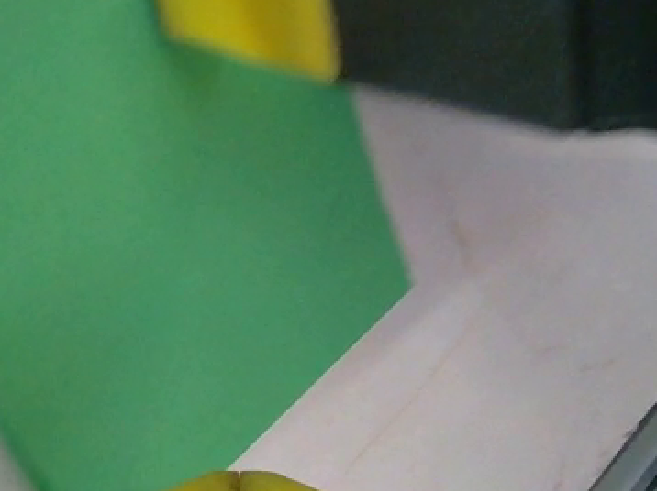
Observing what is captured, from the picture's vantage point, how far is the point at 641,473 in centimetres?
29.7

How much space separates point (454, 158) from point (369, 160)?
0.03m

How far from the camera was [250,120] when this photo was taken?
0.14 m

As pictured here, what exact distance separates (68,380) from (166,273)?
2.6 centimetres

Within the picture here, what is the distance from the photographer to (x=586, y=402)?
25.5cm

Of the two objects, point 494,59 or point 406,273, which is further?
point 406,273

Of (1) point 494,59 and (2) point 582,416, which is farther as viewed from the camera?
(2) point 582,416

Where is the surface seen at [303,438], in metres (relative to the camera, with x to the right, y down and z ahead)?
(-0.006, 0.043, 0.163)

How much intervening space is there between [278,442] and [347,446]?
2.3 centimetres

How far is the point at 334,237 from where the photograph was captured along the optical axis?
0.16 metres

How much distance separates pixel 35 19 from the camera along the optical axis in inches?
4.25

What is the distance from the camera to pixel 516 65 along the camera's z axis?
0.10 meters

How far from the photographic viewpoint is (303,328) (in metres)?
0.16

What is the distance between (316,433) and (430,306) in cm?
4.6

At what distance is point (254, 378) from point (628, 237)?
0.16 meters

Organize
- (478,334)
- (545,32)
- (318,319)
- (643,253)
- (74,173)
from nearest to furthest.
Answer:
1. (545,32)
2. (74,173)
3. (318,319)
4. (478,334)
5. (643,253)

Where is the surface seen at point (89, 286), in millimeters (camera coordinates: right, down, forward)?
(-41, 7, 121)

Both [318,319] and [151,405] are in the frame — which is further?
[318,319]

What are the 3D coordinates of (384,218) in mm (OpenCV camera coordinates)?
(13, -6, 172)

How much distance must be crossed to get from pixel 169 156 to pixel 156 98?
0.42 inches

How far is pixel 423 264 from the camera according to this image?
184 millimetres

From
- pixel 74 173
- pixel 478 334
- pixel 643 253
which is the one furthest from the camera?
pixel 643 253

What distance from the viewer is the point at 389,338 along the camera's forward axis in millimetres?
179
